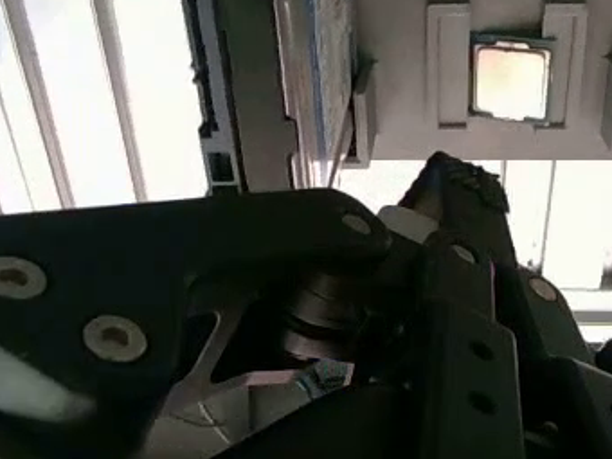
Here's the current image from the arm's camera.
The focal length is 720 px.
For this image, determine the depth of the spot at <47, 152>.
14.7 inches
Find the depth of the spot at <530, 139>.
12.4 inches
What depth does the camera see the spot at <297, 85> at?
6.9 inches
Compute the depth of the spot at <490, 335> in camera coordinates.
3.7 inches
